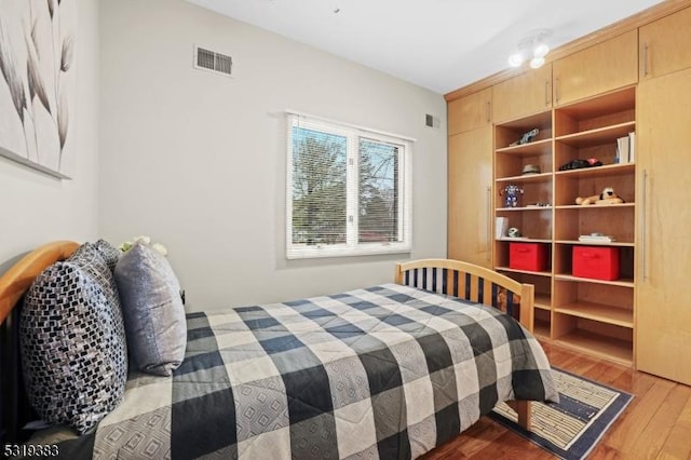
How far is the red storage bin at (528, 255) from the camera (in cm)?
308.4
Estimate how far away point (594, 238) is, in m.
2.662
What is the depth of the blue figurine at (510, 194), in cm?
334.0
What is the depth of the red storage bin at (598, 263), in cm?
259.6
